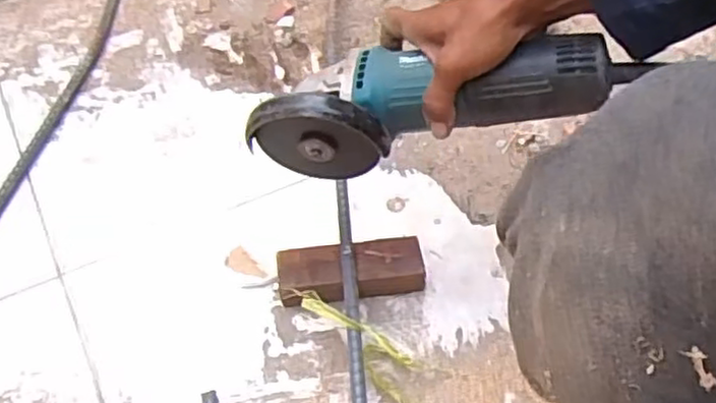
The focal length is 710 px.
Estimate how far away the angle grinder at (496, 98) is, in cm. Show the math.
Opposite edges: (248, 143), (607, 45)
True span ≈ 28.5 cm
Span in the image = √((607 - 248)² + (143 - 45)²) = 372 px
Distance from the camera = focal length × true span / span in the image = 710 × 28.5 / 372 = 54.4 cm
